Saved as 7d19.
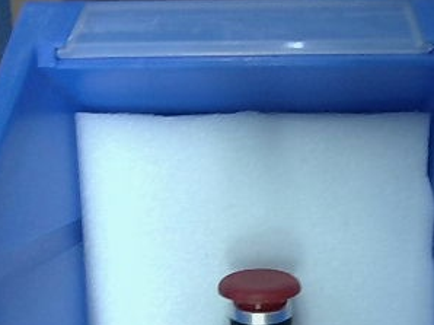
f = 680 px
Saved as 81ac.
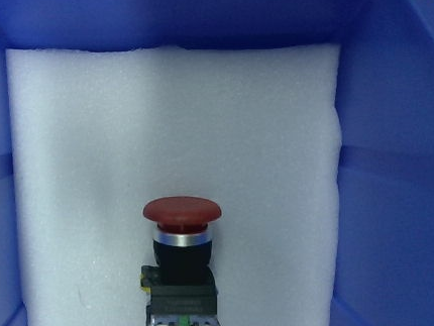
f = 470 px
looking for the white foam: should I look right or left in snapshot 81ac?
Left
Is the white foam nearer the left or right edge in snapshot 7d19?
Right
